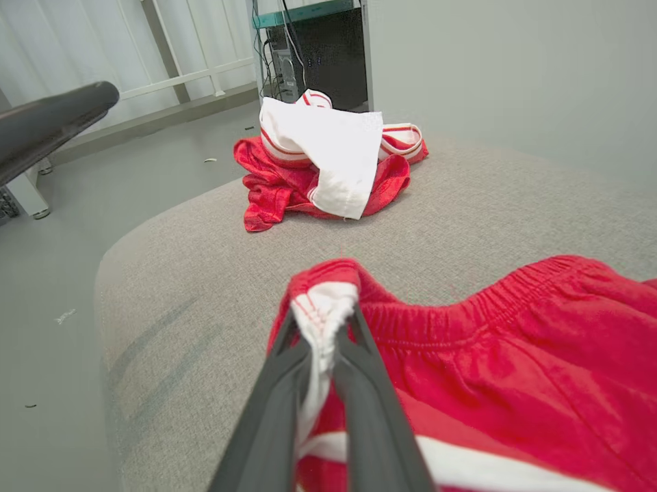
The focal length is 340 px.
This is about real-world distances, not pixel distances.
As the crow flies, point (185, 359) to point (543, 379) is 7.7 inches.
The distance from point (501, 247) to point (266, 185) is 8.3 inches.
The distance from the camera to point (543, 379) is 5.3 inches.
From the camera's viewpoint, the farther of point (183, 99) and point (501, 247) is point (183, 99).
